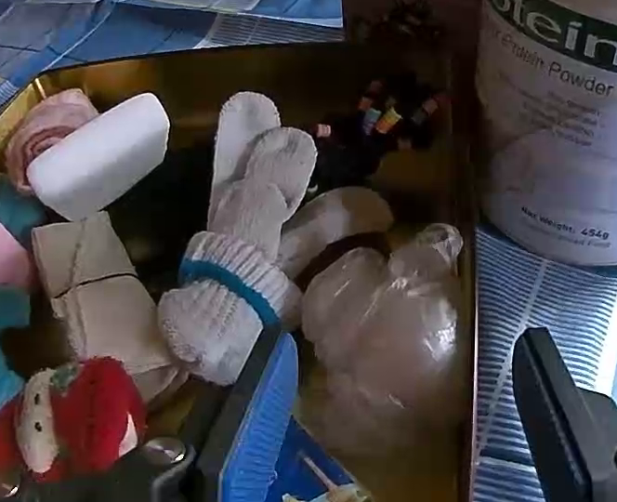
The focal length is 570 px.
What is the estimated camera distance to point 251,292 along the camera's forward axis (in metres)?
0.198

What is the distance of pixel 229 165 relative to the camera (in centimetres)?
24.5

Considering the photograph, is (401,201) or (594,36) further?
(401,201)

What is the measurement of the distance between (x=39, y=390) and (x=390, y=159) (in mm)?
185

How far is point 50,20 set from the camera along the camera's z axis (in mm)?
516

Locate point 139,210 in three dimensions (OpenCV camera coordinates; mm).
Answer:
(-89, -19, 290)

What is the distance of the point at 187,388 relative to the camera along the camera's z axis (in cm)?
22.0

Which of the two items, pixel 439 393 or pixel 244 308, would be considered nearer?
pixel 439 393

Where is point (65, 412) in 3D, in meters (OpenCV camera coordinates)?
(-0.083, 0.055, 0.175)

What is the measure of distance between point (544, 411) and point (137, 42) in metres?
0.445

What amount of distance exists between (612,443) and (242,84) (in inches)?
11.42

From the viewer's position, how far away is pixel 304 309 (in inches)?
8.04

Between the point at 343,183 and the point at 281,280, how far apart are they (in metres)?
0.068

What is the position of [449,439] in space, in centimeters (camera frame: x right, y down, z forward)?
(4.6, 6.5, 18.4)

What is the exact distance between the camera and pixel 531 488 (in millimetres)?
173

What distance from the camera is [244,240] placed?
0.689 ft

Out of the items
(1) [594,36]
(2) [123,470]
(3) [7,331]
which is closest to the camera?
(2) [123,470]

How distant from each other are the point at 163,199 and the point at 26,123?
8.1 centimetres

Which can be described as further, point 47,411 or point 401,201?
point 401,201

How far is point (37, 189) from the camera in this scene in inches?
7.44

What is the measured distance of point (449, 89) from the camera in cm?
25.9

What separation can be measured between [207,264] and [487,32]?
0.144 m

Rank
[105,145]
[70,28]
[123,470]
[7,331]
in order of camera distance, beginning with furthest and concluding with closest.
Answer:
[70,28], [7,331], [105,145], [123,470]
